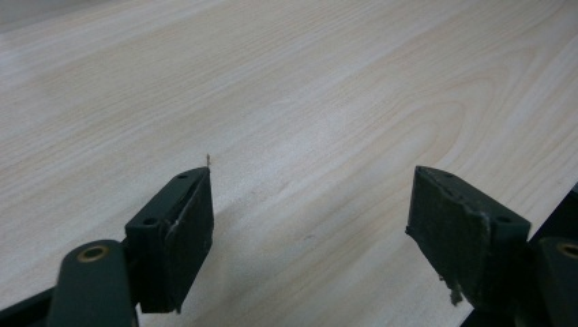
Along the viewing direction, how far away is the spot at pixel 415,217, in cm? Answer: 9.3 centimetres.
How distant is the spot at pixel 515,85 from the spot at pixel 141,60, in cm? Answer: 20.3 centimetres.
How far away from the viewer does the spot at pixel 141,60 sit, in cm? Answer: 14.4 centimetres.
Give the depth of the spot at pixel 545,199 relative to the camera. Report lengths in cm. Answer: 13.7 centimetres.
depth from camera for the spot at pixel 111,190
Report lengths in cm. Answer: 11.5 centimetres.
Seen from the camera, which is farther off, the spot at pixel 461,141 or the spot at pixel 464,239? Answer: The spot at pixel 461,141.
